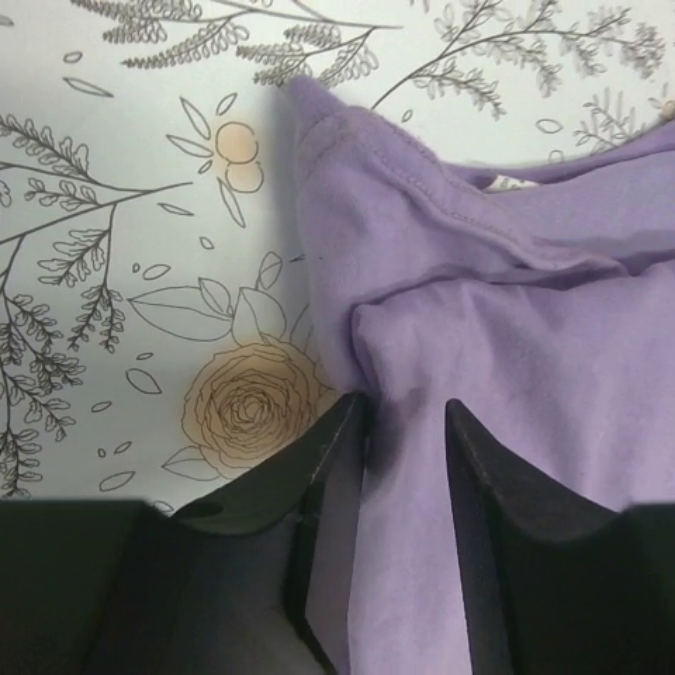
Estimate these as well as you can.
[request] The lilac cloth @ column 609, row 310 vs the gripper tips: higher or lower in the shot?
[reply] The lilac cloth @ column 609, row 310 is higher in the shot.
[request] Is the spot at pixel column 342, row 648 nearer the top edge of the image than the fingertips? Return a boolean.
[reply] False.
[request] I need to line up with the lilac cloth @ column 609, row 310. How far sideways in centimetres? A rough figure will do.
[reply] Probably 7 cm to the right.
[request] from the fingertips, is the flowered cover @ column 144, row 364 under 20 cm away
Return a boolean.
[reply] True
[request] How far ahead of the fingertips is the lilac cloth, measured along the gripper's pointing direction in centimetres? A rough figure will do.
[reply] I'd say 4 cm.
